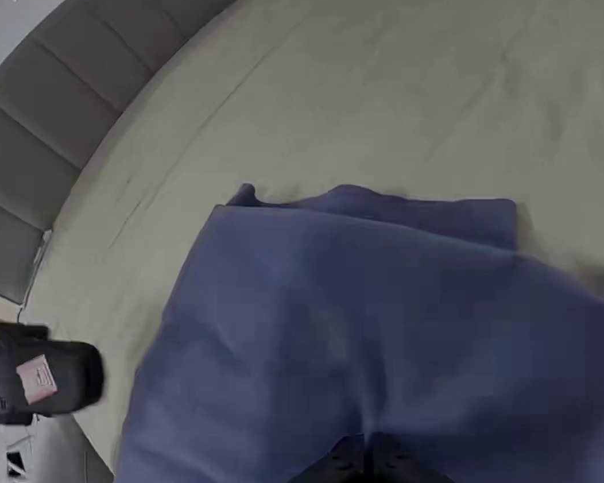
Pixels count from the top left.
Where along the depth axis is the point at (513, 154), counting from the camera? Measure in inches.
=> Close to 5.4 in.
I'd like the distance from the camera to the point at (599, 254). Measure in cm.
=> Looks like 9.4 cm.
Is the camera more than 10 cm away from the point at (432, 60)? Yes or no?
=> yes
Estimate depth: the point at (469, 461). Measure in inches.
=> Roughly 3.1 in.
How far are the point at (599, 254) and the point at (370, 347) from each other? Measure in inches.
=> About 4.1 in.
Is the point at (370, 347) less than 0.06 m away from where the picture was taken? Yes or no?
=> no
